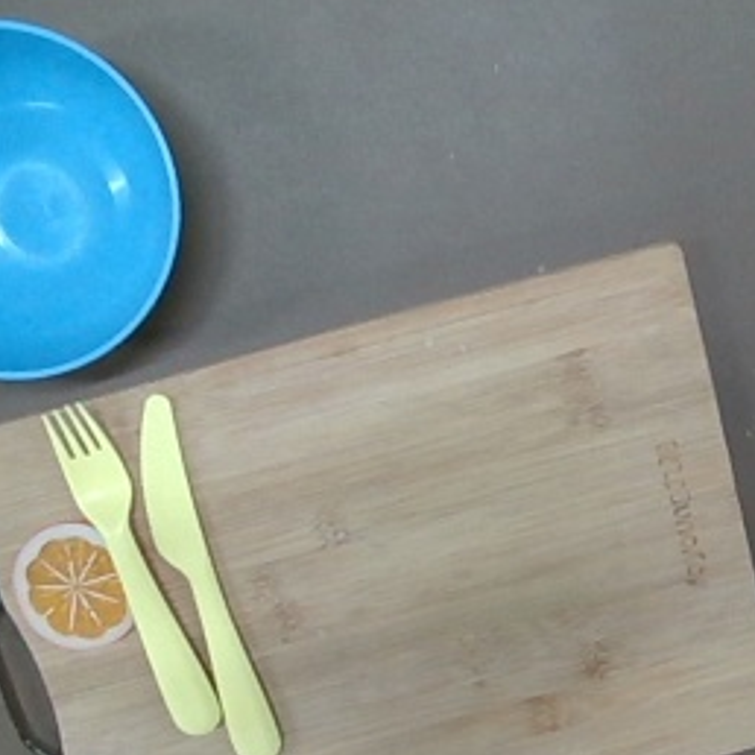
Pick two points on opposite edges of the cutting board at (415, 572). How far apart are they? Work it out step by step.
Real span ≈ 32.0 cm
Endpoints: (42, 669), (733, 490)
Span in pixels = √((733 − 42)² + (669 − 490)²) = 714 px
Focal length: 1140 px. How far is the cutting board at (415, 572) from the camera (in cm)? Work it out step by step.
Distance = focal length × real span / span in pixels = 1140 × 32.0 / 714 = 51.1 cm
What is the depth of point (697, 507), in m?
0.508
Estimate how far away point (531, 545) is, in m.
0.507
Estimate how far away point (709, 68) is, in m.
0.485
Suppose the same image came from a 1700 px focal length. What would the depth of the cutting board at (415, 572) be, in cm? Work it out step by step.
Distance = focal length × real span / span in pixels = 1700 × 32.0 / 714 = 76.2 cm
